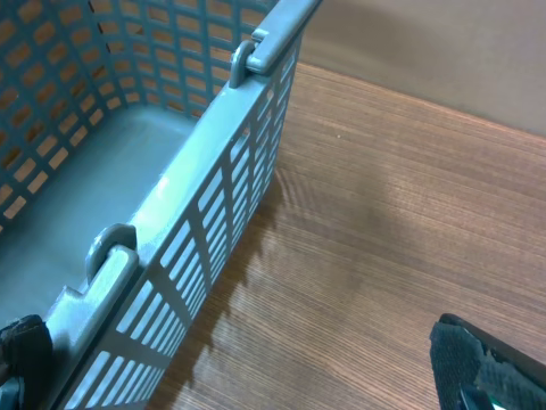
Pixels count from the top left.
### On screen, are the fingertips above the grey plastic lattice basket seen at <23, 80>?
No.

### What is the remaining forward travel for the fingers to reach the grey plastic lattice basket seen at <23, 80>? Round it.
30 cm along the approach axis.

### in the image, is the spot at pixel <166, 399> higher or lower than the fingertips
In the image, the spot at pixel <166, 399> appears lower than the fingertips.

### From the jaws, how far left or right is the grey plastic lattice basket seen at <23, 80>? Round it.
Approximately 21 cm left.

